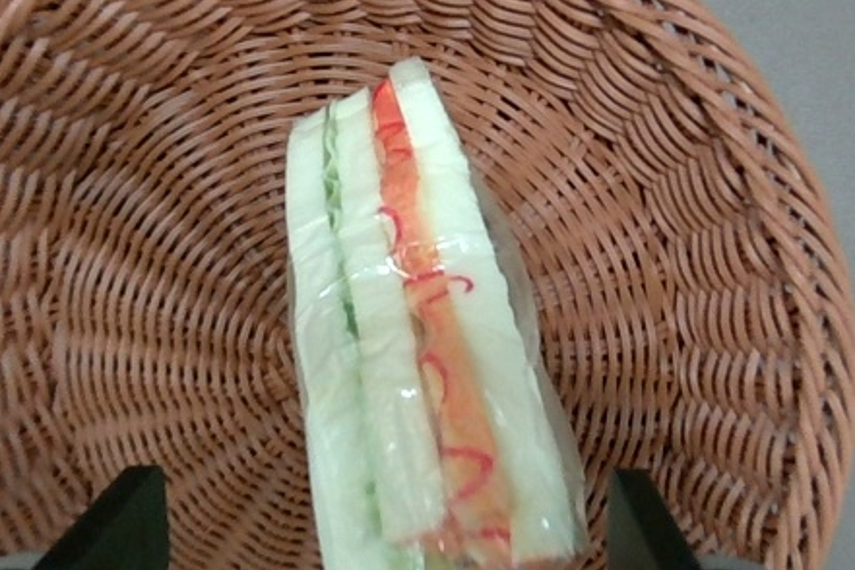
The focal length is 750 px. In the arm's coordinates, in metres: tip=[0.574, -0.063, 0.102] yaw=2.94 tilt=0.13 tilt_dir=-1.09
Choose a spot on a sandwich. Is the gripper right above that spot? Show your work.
Sandwich: pixel (419, 406)
Where the gripper would land: (393, 479)
Error right in the image ≈ 0.008 m
Error up in the image ≈ 0.021 m
Image right, in the arm's axes = (cos(yaw), sin(yaw)) = (cos(2.94), sin(2.94)) = (-0.980, 0.200)
Image up, in the arm's axes = (-sin(yaw), cos(yaw)) = (-0.200, -0.980)
Move = error right × image right + error up × image up = 0.008 × (-0.980, 0.200) + 0.021 × (-0.200, -0.980) = (-0.012, -0.019) m
Target = tip + move = (0.574, -0.063) + (-0.012, -0.019) = (0.562, -0.082) m
Distance to move = √((-0.012)² + (-0.019)²) = 0.022 m
Lined up (within 0.02 m)? 0.022 ≥ 0.02, so no
